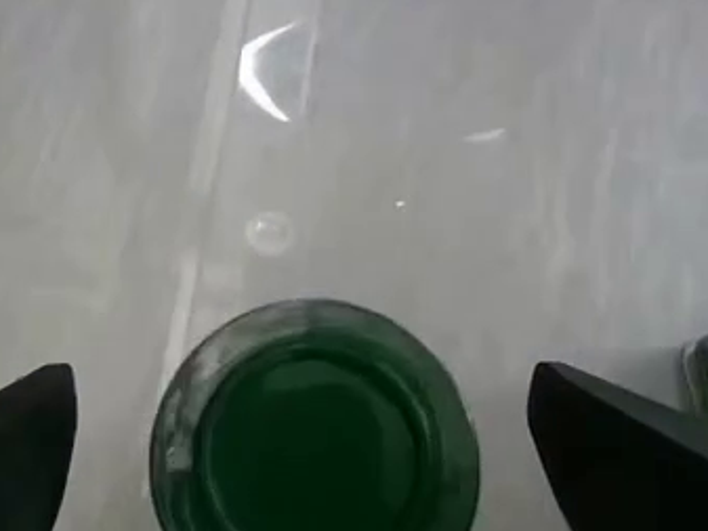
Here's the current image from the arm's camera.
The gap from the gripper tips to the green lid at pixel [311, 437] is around 0.6 inches.
